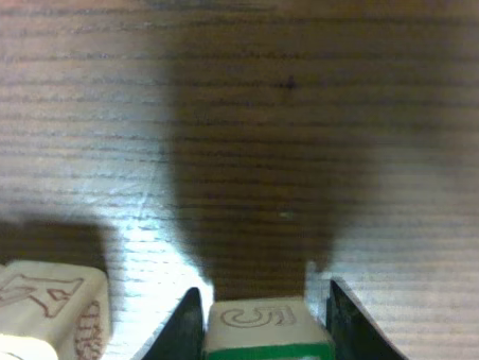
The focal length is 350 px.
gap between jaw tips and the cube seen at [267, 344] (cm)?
2.1 centimetres
